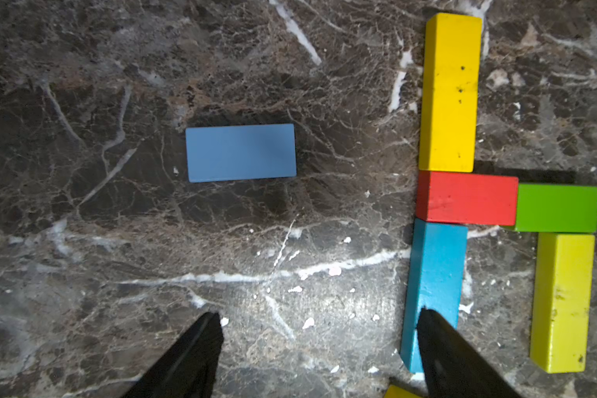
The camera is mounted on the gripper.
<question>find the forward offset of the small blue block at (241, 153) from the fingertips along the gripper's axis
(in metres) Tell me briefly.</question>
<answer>The small blue block at (241, 153) is 0.076 m ahead.</answer>
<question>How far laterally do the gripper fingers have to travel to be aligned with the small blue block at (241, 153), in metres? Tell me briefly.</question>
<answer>About 0.042 m to the left, I think.</answer>
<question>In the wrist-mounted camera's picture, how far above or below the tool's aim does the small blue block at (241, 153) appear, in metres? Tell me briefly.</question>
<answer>A correction of 0.031 m up.</answer>
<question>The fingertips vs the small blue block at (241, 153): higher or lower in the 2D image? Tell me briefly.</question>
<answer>The fingertips are lower in the 2D image.</answer>
